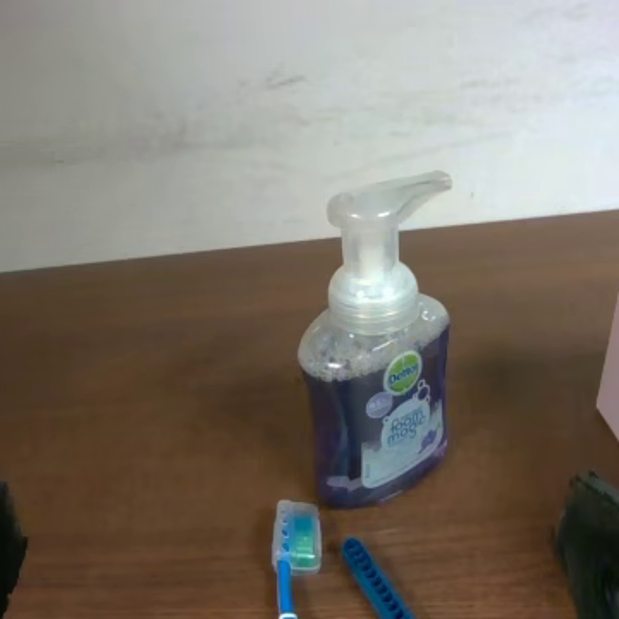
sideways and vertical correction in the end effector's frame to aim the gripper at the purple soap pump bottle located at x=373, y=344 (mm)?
right by 37 mm, down by 54 mm
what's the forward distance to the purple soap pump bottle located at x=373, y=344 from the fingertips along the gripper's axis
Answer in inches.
approx. 6.0 in
